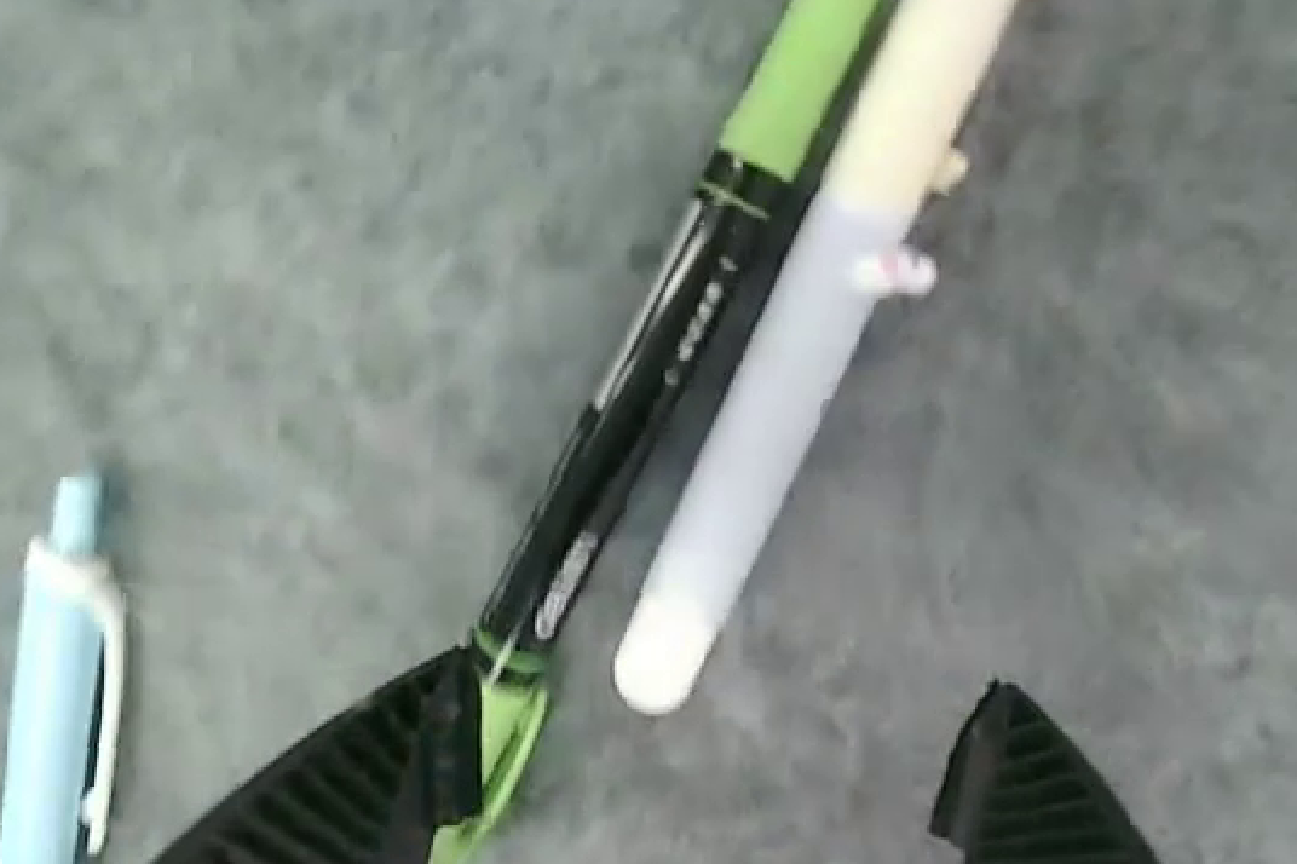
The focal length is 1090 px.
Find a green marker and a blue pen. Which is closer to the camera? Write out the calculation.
Green marker: pixel (804, 66), depth: about 14.0 cm
Blue pen: pixel (68, 686), depth: about 16.1 cm
Depths: 14.0 < 16.1
Answer: green marker
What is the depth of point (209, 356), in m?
0.15
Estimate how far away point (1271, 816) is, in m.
0.17
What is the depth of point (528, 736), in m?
0.16
